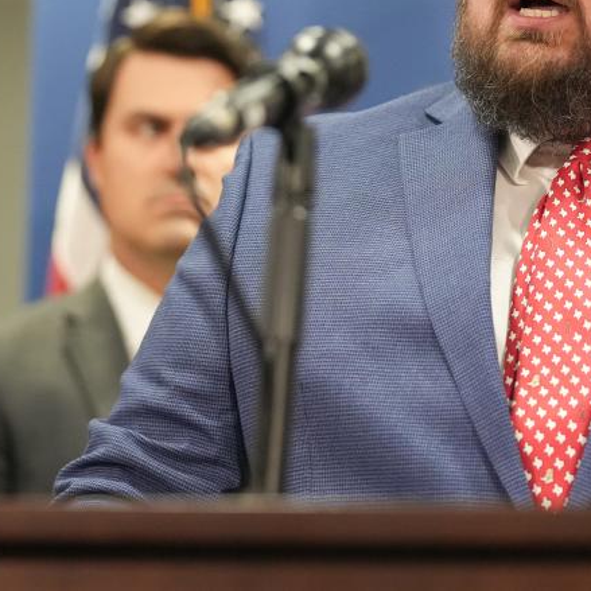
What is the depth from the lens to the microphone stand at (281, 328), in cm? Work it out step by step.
Opposite edges: (297, 118), (267, 494)
Real size across the view ≈ 37.1 cm
Size in the image = √((297 − 267)² + (494 − 118)²) = 377 px
Focal length ≈ 3560 px
Depth = focal length × real size / size in the image = 3560 × 37.1 / 377 = 350.3 cm
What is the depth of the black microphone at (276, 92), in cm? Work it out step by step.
Opposite edges: (187, 124), (367, 67)
Real size across the view ≈ 18.9 cm
Size in the image = √((367 − 187)² + (124 − 67)²) = 189 px
Depth = focal length × real size / size in the image = 3560 × 18.9 / 189 = 356.0 cm
